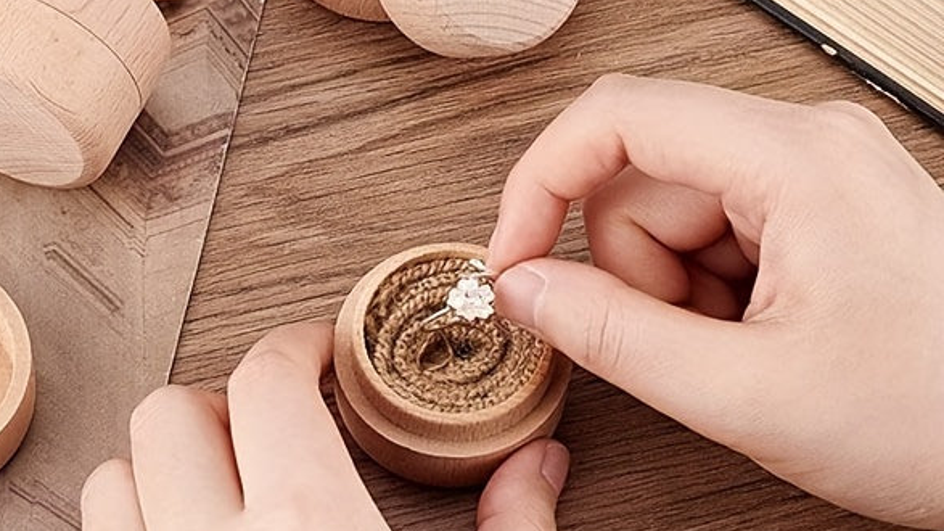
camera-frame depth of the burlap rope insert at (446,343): 537 millimetres
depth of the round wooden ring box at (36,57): 536 millimetres
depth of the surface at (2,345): 544 millimetres
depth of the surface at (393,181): 571 millimetres
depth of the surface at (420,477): 535 millimetres
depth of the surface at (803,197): 502 millimetres
